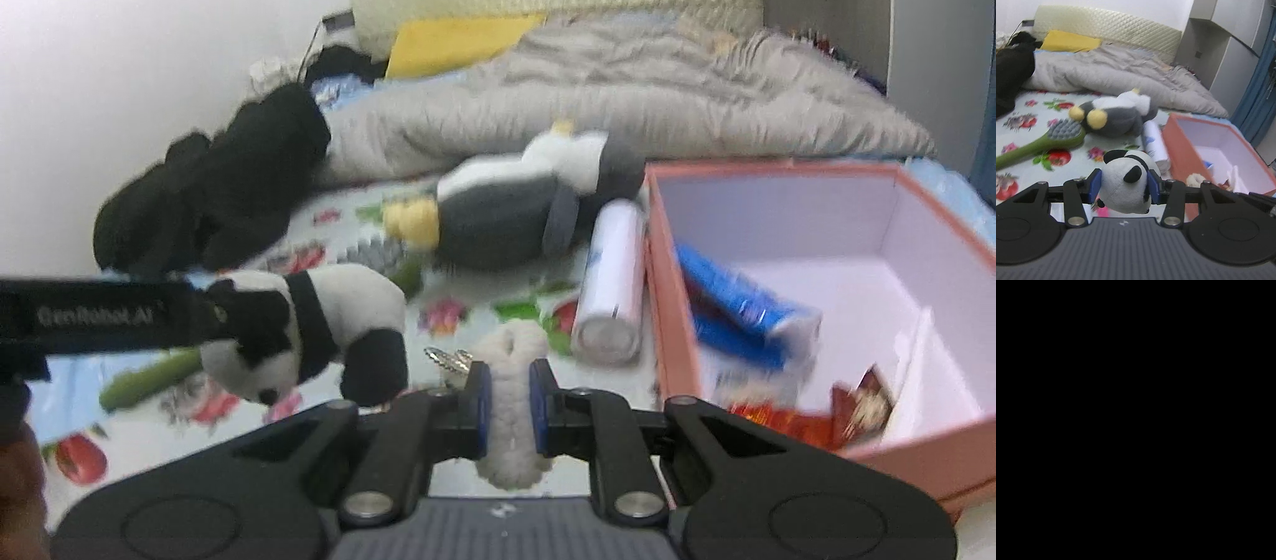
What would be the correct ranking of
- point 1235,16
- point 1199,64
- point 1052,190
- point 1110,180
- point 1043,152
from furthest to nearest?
1. point 1199,64
2. point 1235,16
3. point 1043,152
4. point 1110,180
5. point 1052,190

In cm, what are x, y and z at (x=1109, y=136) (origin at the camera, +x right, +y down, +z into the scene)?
(-8.0, -1.1, 47.7)

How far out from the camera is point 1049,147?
38.1 cm

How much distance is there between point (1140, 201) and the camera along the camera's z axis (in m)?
0.14

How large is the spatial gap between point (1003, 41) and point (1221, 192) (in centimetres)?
201.2

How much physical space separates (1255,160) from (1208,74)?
1791 mm

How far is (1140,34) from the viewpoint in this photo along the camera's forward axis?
164.9 cm

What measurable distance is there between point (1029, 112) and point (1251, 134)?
254.6cm

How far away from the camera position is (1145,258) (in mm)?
42

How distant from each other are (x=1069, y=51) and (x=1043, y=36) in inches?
20.27

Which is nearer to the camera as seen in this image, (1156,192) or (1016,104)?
(1156,192)

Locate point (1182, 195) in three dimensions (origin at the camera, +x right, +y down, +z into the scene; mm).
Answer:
(26, 31, 86)

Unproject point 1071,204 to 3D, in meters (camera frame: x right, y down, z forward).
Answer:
(-0.031, 0.032, 0.071)

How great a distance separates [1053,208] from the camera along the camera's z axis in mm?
275

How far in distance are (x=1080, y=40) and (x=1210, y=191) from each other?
1.85m

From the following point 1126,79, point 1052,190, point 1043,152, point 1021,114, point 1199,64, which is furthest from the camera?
point 1199,64

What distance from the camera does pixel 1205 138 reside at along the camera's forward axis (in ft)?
1.98

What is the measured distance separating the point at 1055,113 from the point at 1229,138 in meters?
0.68

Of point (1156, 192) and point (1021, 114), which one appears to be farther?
point (1021, 114)

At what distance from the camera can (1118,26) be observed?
1.55m

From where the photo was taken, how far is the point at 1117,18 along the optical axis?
148.8 cm

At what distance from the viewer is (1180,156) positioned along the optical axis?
0.42 meters

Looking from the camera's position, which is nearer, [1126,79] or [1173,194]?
[1173,194]
